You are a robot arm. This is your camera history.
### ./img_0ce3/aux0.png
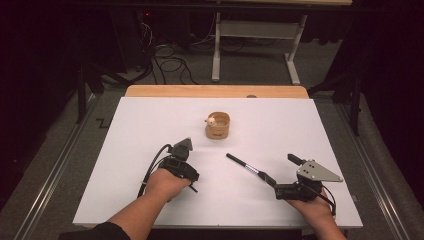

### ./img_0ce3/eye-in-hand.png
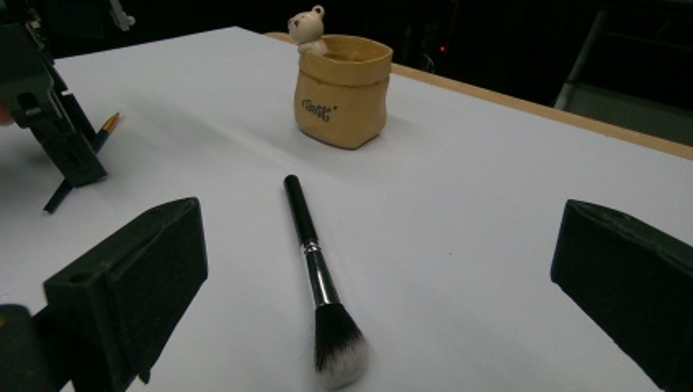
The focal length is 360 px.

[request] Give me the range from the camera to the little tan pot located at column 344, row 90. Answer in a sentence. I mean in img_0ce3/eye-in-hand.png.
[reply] In camera coordinates, the little tan pot located at column 344, row 90 has a depth of 27.9cm.
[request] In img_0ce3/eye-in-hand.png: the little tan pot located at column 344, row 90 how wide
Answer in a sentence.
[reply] Measured across, the little tan pot located at column 344, row 90 comes to 7.5cm.
